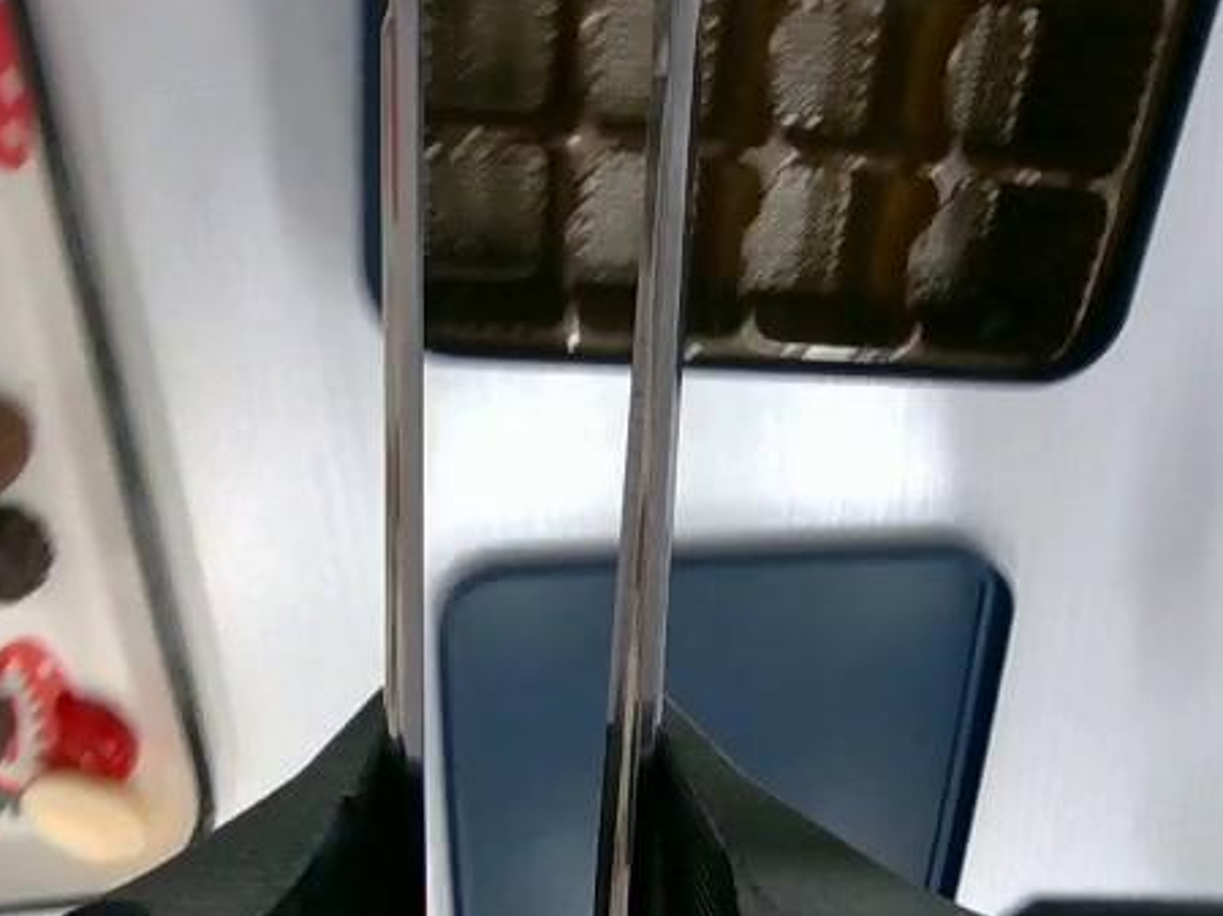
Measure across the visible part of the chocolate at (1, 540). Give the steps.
True size ≈ 2.7 cm
Edges: (1, 506), (1, 602)
Size in pixels = 602 - 506 = 96 px
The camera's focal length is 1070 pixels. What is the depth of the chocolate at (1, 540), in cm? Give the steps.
Distance from the camera = focal length * true size / size in pixels = 1070 * 2.7 / 96 = 30.1 cm
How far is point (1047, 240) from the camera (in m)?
0.271
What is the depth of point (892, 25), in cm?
25.2
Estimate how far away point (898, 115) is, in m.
0.251
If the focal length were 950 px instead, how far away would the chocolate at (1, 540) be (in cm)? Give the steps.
Distance from the camera = focal length * true size / size in pixels = 950 * 2.7 / 96 = 26.7 cm
